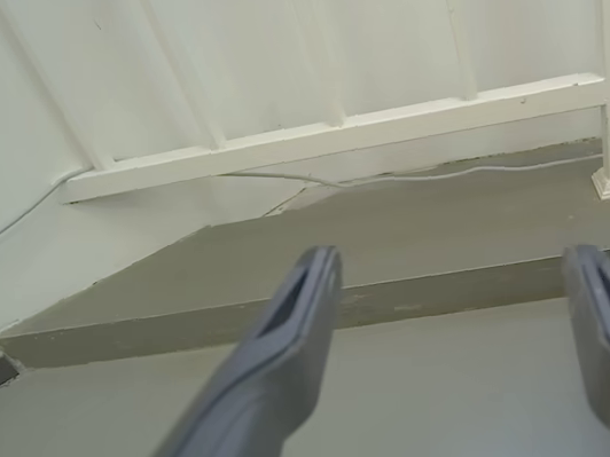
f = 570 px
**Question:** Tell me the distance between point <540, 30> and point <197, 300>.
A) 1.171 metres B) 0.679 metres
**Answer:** B

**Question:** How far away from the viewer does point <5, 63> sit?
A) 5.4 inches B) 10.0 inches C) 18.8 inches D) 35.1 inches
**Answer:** D

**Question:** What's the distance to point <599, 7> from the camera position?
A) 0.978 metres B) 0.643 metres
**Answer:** B

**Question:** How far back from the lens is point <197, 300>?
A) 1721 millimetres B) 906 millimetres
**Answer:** B

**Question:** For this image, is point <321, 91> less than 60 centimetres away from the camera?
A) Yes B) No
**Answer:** B

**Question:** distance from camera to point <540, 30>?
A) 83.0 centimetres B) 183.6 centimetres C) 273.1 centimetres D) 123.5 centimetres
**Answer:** A

